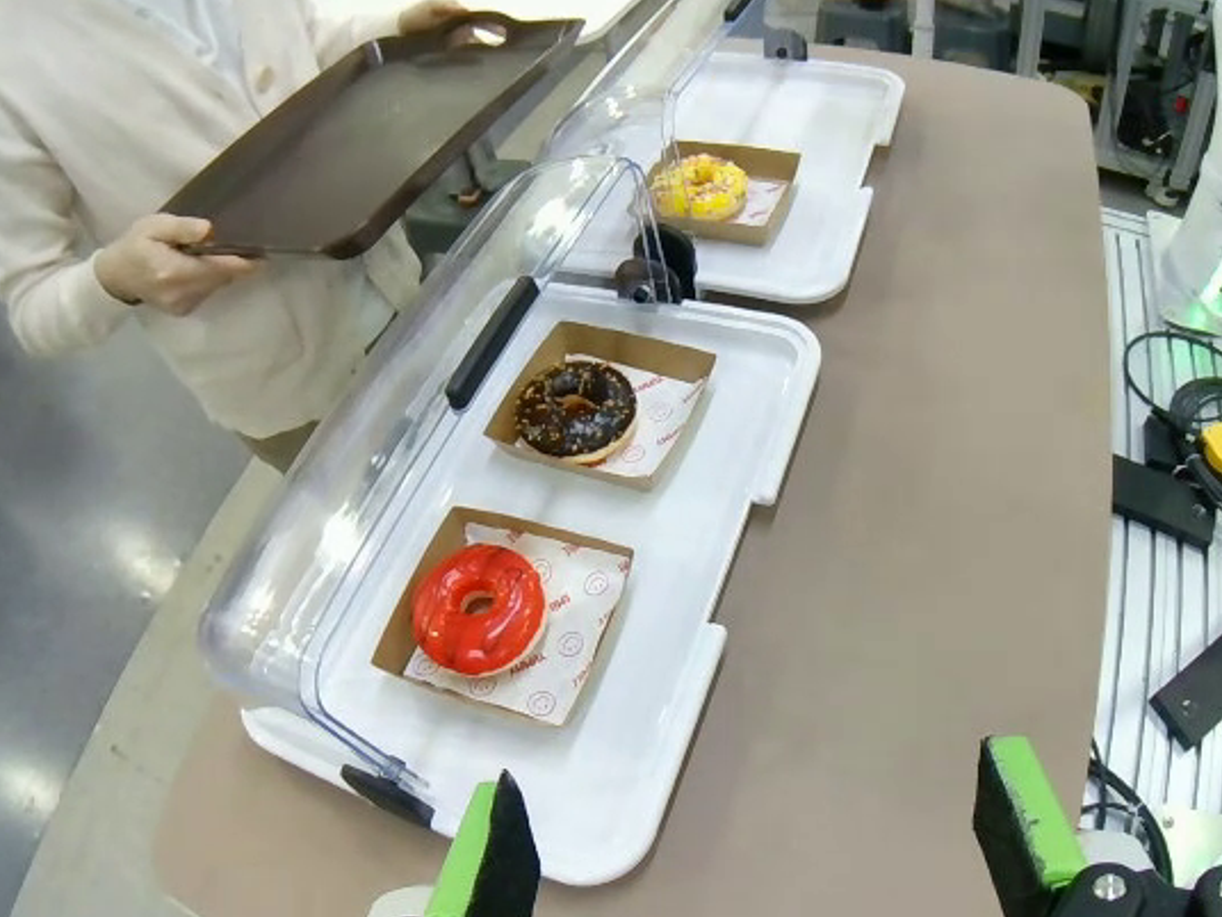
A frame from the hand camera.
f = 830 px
Jaw opening for the red donut seen at (x=479, y=607)?
1. 17 centimetres 2. 5 centimetres 3. 9 centimetres
3
I need to know which of the white tray seen at (x=596, y=774) and the chocolate donut seen at (x=575, y=409) is farther from the camera.
1. the chocolate donut 2. the white tray
1
